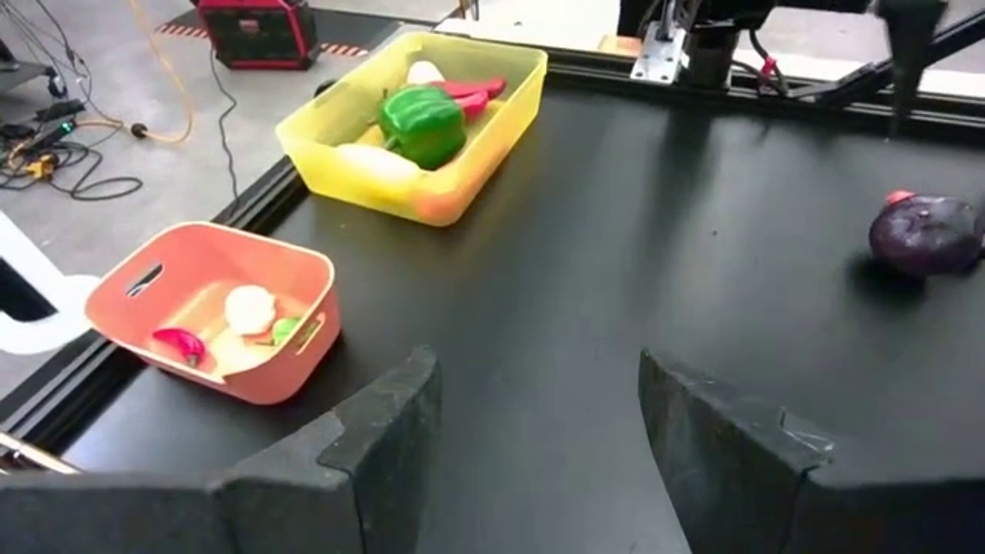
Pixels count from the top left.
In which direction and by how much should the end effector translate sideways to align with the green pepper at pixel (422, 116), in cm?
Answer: Left 8.1 centimeters
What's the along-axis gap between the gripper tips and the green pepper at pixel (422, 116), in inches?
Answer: Approximately 15.5 inches
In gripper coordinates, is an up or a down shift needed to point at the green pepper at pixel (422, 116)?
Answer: Up
